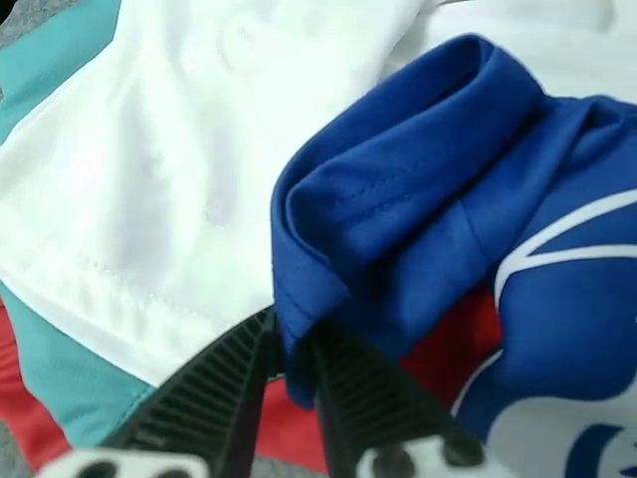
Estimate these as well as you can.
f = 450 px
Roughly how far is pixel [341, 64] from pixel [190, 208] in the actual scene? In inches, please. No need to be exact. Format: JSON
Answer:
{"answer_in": 3}
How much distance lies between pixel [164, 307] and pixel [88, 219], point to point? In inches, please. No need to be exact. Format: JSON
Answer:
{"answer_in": 2}
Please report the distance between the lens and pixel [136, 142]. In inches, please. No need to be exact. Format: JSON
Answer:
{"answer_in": 7}
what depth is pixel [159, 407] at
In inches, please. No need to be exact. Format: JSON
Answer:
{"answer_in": 3}
